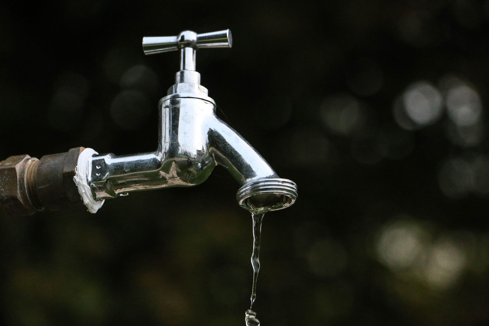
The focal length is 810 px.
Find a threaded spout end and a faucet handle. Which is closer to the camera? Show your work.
Threaded spout end: pixel (267, 194), depth ≈ 33.1 cm
Faucet handle: pixel (187, 41), depth ≈ 36.5 cm
Compare the depths: 33.1 < 36.5
Closer: threaded spout end
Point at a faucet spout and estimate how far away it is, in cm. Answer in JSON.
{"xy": [192, 158], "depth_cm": 35.2}
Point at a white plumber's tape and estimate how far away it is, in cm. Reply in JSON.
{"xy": [84, 181], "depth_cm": 35.7}
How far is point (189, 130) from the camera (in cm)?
35.3
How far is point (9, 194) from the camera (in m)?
0.360
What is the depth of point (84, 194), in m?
0.359
